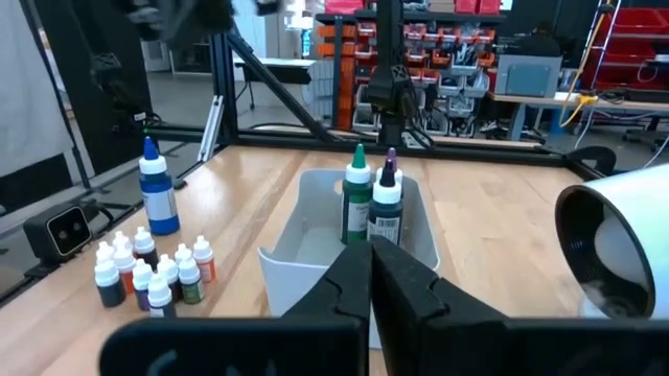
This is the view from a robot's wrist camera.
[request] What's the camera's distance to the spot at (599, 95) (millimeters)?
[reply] The camera is 2074 millimeters from the spot at (599, 95).
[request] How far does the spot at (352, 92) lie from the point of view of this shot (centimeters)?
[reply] I'd estimate 250.2 centimeters.
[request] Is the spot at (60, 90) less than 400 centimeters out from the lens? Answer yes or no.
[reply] yes
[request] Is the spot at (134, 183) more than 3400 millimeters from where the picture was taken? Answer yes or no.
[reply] no
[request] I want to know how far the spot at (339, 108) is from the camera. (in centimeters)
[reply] Approximately 259.1 centimeters.
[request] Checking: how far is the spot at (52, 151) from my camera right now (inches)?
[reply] Maybe 85.5 inches.
